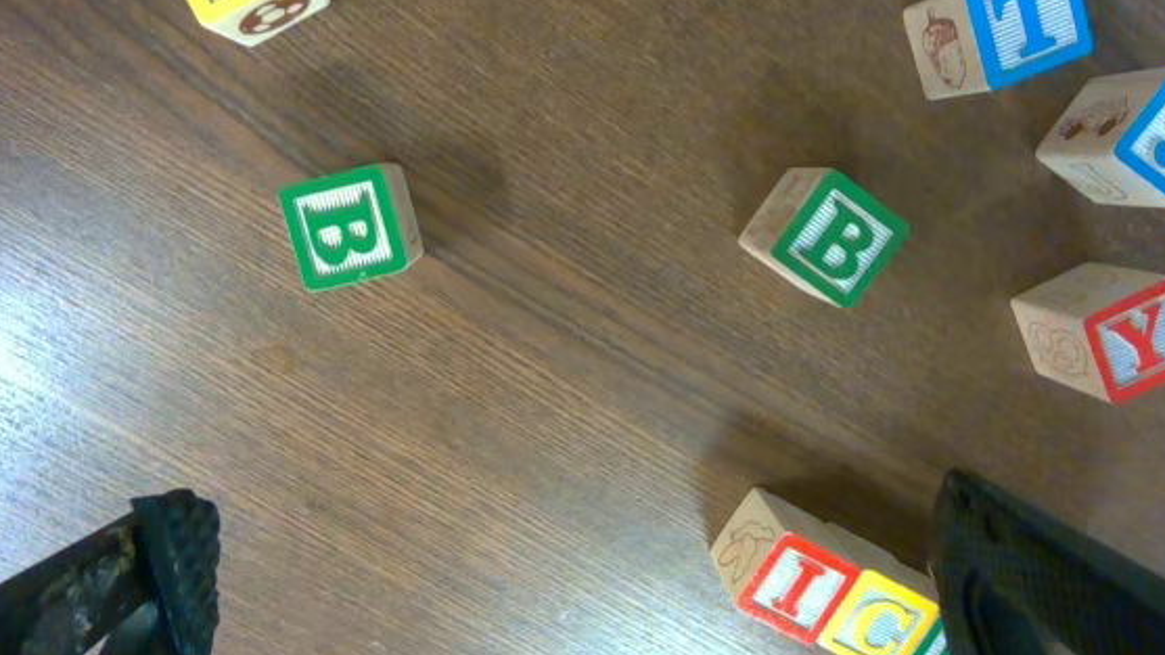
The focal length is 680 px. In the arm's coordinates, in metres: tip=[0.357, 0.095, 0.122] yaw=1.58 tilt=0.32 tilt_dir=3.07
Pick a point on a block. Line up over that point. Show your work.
Block: pixel (1000, 30)
Where the gripper would land: (538, 331)
Error right in the picture: about 0.127 m
Error up in the picture: about 0.091 m
Picture right, in the arm's axes = (cos(yaw), sin(yaw)) = (cos(1.58), sin(1.58)) = (-0.009, 1.000)
Picture up, in the arm's axes = (-sin(yaw), cos(yaw)) = (-1.000, -0.009)
Move = error right * picture right + error up * picture up = 0.127 * (-0.009, 1.000) + 0.091 * (-1.000, -0.009) = (-0.092, 0.126) m
New position = tip + move = (0.357, 0.095) + (-0.092, 0.126) = (0.265, 0.221) m
Distance to move = sqrt((-0.092)^2 + 0.126^2) = 0.156 m
Already lined up (within 0.02 m)? 0.156 >= 0.02, so no
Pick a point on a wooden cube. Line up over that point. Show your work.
Wooden cube: pixel (1103, 321)
Where the gripper would land: (538, 331)
Error right in the picture: about 0.168 m
Error up in the picture: about 0.009 m
Picture right, in the arm's axes = (cos(yaw), sin(yaw)) = (cos(1.58), sin(1.58)) = (-0.009, 1.000)
Picture up, in the arm's axes = (-sin(yaw), cos(yaw)) = (-1.000, -0.009)
Move = error right * picture right + error up * picture up = 0.168 * (-0.009, 1.000) + 0.009 * (-1.000, -0.009) = (-0.011, 0.168) m
New position = tip + move = (0.357, 0.095) + (-0.011, 0.168) = (0.346, 0.263) m
Distance to move = sqrt((-0.011)^2 + 0.168^2) = 0.168 m
Already lined up (within 0.02 m)? 0.168 >= 0.02, so no
